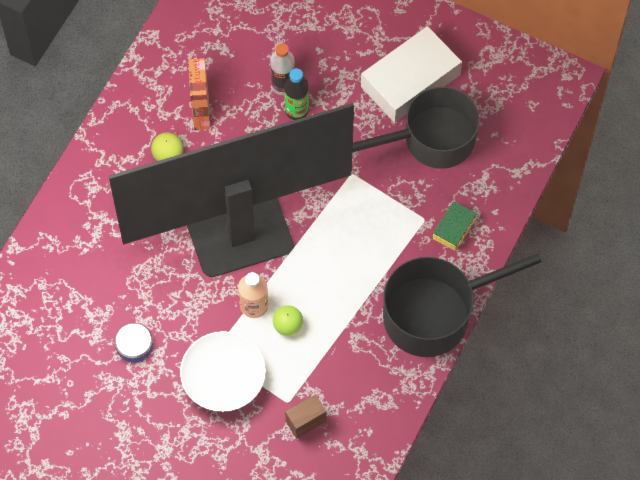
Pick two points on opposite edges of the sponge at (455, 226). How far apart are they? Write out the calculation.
True span ≈ 6.7 cm
Opposite edges: (442, 218), (466, 233)
Apparent span = √((466 − 442)² + (233 − 218)²) = 28 px
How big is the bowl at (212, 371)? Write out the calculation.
True span ≈ 18.7 cm
Opposite edges: (180, 371), (264, 371)
Apparent span = 264 − 180 = 84 px
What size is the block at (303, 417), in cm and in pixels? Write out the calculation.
True span ≈ 8.3 cm
Opposite edges: (289, 425), (322, 407)
Apparent span = √((322 − 289)² + (425 − 407)²) = 38 px
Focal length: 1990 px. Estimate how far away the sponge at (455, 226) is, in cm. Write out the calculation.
Depth = focal length × true span / apparent span = 1990 × 6.7 / 28 = 476.2 cm
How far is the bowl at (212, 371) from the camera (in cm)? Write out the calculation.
Depth = focal length × true span / apparent span = 1990 × 18.7 / 84 = 443.0 cm
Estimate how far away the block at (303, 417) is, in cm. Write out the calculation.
Depth = focal length × true span / apparent span = 1990 × 8.3 / 38 = 434.7 cm
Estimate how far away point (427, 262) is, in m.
4.49
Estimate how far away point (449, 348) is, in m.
4.48
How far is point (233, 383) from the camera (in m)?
4.46
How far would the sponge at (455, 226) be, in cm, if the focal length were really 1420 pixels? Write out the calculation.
Depth = focal length × true span / apparent span = 1420 × 6.7 / 28 = 339.8 cm
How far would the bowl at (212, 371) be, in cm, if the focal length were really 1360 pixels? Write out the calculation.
Depth = focal length × true span / apparent span = 1360 × 18.7 / 84 = 302.8 cm
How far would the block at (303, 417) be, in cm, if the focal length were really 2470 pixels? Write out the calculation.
Depth = focal length × true span / apparent span = 2470 × 8.3 / 38 = 539.5 cm
